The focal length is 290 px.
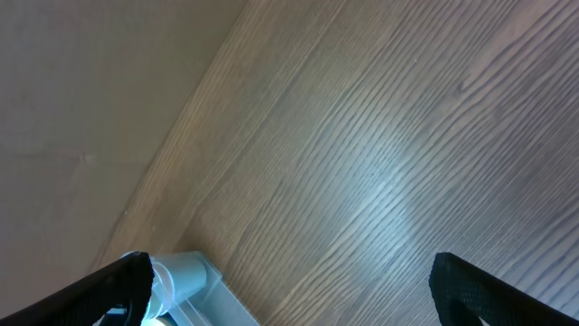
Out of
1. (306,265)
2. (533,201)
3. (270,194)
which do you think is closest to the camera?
(533,201)

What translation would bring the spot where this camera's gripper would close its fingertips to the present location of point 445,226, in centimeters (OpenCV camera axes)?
(19.5, 4.5, 26.3)

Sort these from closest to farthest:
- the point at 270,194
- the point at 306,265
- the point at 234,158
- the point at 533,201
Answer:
the point at 533,201 → the point at 306,265 → the point at 270,194 → the point at 234,158

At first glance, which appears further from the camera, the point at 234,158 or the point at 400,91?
the point at 234,158

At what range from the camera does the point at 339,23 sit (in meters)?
0.44

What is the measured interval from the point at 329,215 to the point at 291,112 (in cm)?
16.8

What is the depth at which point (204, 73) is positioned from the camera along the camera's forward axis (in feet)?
1.79

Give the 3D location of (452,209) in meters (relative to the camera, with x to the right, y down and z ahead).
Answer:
(0.203, 0.058, 0.357)

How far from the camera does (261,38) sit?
0.49m

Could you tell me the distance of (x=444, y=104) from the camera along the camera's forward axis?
36.8 centimetres

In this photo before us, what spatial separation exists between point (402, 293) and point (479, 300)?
13.61 inches

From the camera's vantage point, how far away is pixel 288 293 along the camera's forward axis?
0.44 m

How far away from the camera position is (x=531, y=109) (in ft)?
1.08

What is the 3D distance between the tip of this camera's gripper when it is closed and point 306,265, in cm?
35.8

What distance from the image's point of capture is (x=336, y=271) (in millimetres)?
412

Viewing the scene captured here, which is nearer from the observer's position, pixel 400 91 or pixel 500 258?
pixel 500 258

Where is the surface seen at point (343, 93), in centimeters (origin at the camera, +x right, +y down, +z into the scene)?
(8.2, -9.9, 42.7)

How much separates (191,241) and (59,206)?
0.758 ft

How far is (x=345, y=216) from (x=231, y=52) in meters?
0.34

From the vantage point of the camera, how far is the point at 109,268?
0.08 m

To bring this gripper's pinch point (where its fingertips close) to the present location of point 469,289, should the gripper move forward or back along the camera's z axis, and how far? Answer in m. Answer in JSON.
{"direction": "back", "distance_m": 0.020}

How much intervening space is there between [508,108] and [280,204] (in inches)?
12.65

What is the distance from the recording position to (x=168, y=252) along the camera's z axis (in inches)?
21.65

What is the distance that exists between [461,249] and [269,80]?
14.30 inches

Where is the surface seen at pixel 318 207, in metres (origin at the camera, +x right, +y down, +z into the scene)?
(0.047, 0.067, 0.430)

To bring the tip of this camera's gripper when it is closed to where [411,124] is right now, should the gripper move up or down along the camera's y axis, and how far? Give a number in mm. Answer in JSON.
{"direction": "up", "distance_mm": 84}

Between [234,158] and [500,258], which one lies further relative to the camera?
[234,158]
